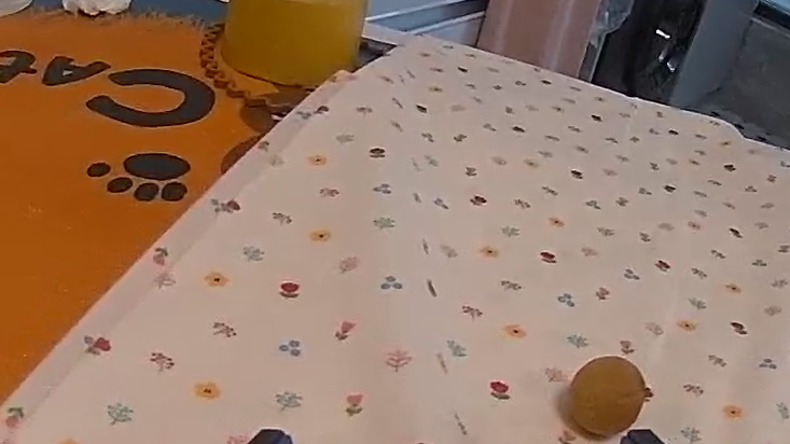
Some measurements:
Which is bigger in real life, the small round yellow-brown fruit at (608, 393) or the yellow tape roll?
=> the yellow tape roll
Which way must the yellow tape roll move to reach the small round yellow-brown fruit at (608, 393), left or right?
=> right
In this wrist-camera image, is the small round yellow-brown fruit at (608, 393) farther from the camera than the yellow tape roll or closer to it?
=> closer
Picture-wise, does getting the small round yellow-brown fruit at (608, 393) to the yellow tape roll require moving it down or up?
=> up
